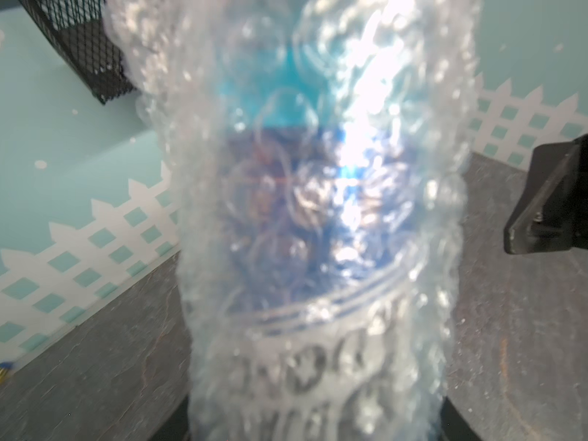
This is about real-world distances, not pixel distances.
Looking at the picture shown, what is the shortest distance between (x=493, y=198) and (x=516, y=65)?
0.28 meters

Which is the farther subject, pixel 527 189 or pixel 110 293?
pixel 110 293

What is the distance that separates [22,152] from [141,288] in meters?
0.26

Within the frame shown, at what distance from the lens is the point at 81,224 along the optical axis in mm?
435

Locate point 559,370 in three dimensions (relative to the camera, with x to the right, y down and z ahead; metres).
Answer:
(0.371, 0.197, 0.316)

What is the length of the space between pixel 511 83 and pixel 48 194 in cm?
89.5

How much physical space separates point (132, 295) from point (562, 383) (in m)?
0.69

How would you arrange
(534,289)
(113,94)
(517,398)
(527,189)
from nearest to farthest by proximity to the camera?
(527,189), (113,94), (517,398), (534,289)

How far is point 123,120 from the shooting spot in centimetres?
40.6

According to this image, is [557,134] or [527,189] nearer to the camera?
[527,189]

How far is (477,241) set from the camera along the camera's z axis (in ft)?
1.48

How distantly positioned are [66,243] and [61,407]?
0.744ft

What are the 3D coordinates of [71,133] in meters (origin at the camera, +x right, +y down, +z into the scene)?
(-0.313, -0.116, 0.374)

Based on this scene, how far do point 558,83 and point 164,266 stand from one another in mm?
870

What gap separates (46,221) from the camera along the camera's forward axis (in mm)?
402

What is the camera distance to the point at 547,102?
1.562ft

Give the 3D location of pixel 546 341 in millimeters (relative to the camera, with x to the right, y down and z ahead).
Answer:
(376, 169, 338)

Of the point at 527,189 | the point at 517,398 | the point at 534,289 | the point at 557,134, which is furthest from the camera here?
the point at 557,134

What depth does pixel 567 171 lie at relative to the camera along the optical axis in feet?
0.45

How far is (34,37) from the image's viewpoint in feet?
1.02

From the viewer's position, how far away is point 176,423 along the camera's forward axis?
0.221ft

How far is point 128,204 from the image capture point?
469 mm
